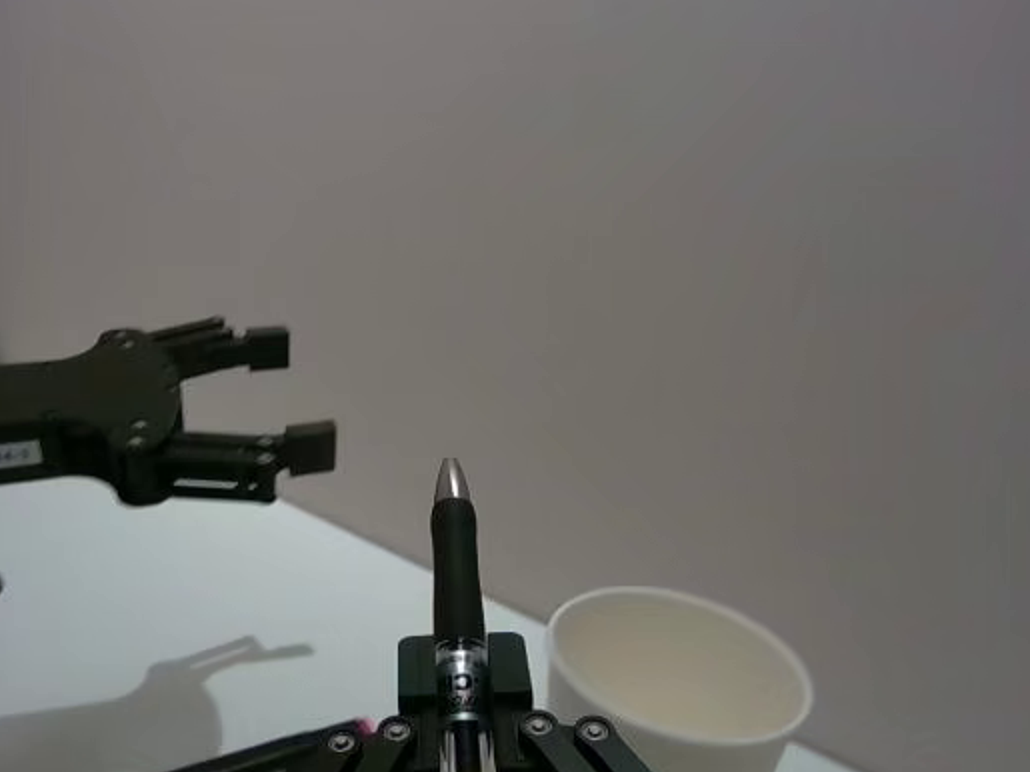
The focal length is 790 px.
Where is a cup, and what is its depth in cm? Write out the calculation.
Pixel: (697, 685)
Opposite edges: (571, 602), (776, 761)
Span in pixels = sqrt((776 - 571)^2 + (761 - 602)^2) = 259 px
True span ≈ 9.1 cm
Depth = focal length * true span / span in pixels = 790 * 9.1 / 259 = 27.8 cm
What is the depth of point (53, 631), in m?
0.420
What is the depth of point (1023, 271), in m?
0.307
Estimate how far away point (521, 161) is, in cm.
43.2
